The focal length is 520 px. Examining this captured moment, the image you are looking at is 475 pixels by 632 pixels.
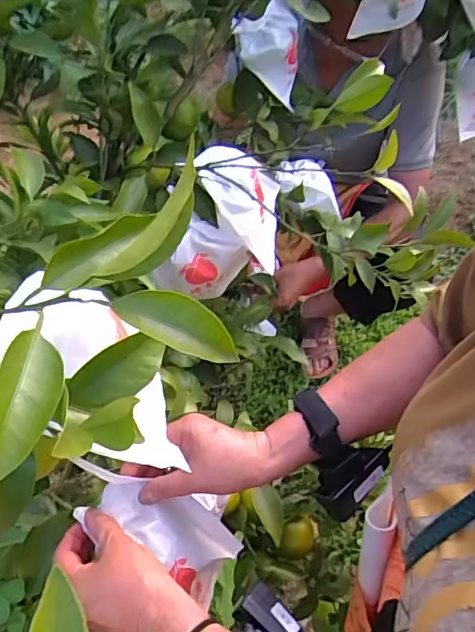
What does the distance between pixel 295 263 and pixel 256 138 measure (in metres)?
0.339

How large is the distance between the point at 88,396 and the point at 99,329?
2.03 inches

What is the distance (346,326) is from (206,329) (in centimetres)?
124.0

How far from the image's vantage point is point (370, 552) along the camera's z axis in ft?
1.568

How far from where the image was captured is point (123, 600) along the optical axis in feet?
1.201

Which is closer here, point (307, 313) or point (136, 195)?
point (136, 195)

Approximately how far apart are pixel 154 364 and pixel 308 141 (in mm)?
708

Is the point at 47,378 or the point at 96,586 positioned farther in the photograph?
the point at 96,586

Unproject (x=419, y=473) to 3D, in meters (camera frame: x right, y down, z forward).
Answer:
(0.115, 0.100, 0.331)

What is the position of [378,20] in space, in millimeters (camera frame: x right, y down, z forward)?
(192, -402, 720)

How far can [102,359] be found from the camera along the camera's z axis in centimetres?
26.1

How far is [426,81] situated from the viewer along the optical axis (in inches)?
39.36

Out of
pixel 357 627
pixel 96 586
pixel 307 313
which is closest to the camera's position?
pixel 96 586

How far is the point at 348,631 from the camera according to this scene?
0.516m

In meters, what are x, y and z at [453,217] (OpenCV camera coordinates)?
(0.744, -0.341, 1.820)

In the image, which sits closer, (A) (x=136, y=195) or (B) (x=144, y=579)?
(B) (x=144, y=579)

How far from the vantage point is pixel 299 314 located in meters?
1.393

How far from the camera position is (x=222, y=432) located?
0.444 meters

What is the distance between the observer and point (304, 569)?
2.347 feet

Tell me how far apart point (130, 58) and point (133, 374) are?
1.963 ft

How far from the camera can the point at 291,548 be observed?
0.710 m

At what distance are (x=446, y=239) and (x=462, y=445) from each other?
0.324 m

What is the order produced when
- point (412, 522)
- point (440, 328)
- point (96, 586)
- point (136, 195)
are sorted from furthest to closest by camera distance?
point (136, 195), point (440, 328), point (96, 586), point (412, 522)
